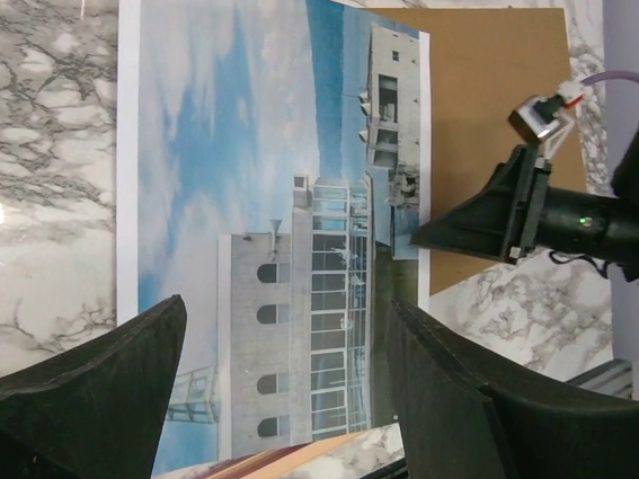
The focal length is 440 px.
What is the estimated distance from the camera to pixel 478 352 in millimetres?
96

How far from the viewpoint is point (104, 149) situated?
1.032 feet

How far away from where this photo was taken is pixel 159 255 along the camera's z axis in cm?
33.5

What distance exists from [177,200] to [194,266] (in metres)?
0.054

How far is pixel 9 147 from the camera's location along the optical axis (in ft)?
0.928

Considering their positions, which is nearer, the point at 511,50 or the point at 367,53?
the point at 367,53

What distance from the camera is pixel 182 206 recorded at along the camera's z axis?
1.131 feet

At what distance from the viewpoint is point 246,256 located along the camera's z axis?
374mm

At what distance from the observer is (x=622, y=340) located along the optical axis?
0.742 metres

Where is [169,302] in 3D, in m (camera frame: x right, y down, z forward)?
(-0.047, 0.020, 0.135)

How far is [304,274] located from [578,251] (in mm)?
238

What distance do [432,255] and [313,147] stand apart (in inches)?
7.30

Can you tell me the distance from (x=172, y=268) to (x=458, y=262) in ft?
1.068

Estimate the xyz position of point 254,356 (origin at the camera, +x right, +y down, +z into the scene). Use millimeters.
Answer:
(-57, 102, 377)

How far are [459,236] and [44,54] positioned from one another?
34.9 centimetres

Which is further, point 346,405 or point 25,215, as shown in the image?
point 346,405

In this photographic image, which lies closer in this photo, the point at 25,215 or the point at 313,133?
the point at 25,215

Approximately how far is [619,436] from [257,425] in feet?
1.214

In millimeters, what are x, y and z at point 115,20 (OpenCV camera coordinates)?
(-149, -159, 320)

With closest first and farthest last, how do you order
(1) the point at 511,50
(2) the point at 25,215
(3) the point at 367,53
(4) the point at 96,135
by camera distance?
(2) the point at 25,215 < (4) the point at 96,135 < (3) the point at 367,53 < (1) the point at 511,50

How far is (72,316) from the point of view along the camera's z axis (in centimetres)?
30.1

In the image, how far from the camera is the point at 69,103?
302 millimetres

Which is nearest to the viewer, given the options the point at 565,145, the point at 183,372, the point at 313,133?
the point at 183,372
